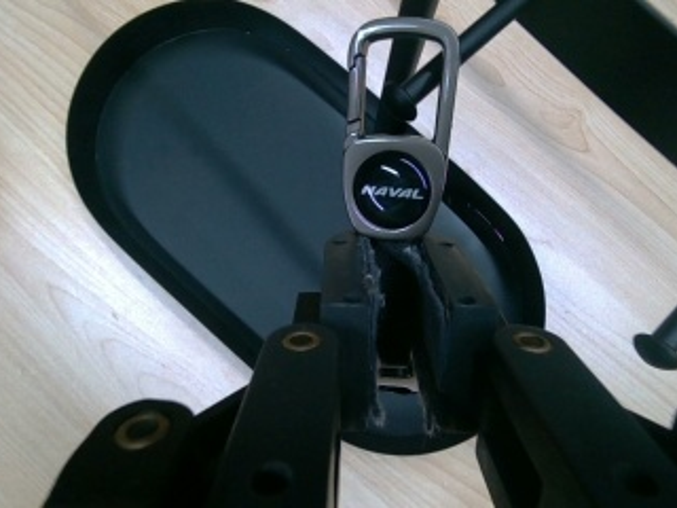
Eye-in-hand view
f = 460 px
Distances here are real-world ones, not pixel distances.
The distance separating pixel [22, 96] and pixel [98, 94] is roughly 5.4 centimeters.
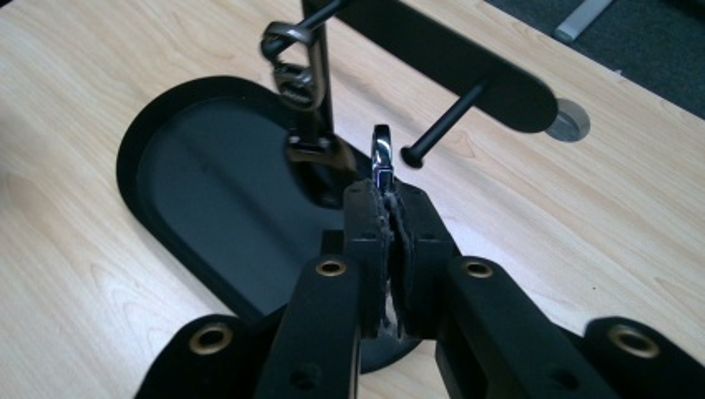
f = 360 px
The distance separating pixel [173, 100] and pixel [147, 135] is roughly 4.0 centimeters.
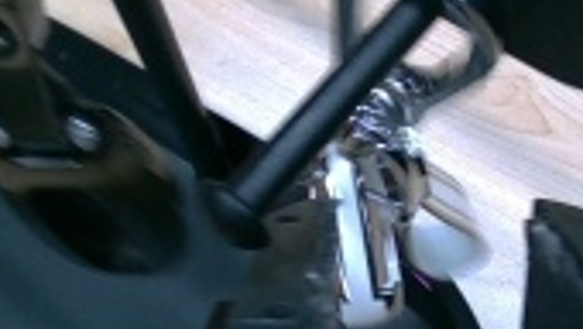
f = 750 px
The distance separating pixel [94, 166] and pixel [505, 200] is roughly 16.8 centimeters.
